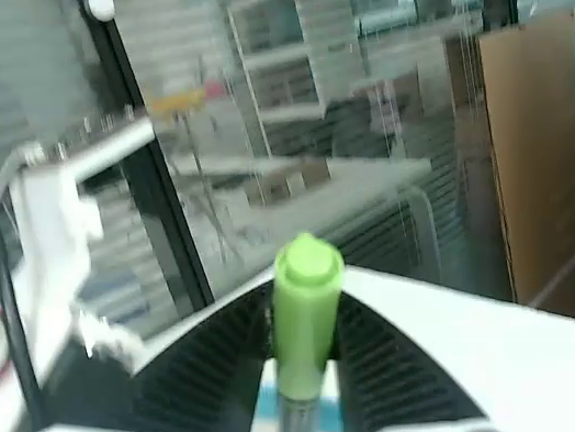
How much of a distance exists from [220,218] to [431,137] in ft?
1.716

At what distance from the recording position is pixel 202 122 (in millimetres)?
792

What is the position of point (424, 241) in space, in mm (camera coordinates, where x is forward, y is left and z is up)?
(1092, -307, -57)

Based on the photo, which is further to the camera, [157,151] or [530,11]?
[530,11]

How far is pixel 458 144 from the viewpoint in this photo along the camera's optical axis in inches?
43.94

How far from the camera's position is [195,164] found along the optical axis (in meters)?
0.793

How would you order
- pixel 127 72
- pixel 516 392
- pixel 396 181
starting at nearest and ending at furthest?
1. pixel 516 392
2. pixel 127 72
3. pixel 396 181

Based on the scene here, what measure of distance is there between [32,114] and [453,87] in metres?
0.826

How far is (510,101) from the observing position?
3.866 ft

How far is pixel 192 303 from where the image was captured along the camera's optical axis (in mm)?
830

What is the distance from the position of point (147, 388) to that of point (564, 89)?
1489mm

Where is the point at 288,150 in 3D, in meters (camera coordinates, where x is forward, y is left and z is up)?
(0.880, -0.001, 0.117)

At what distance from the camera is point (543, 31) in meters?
1.222

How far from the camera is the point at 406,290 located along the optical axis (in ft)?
2.096

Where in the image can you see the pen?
[307,275]

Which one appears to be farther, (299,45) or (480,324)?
(299,45)

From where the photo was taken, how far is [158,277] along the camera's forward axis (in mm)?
796

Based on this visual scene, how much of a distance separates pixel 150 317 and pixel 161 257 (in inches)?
3.76
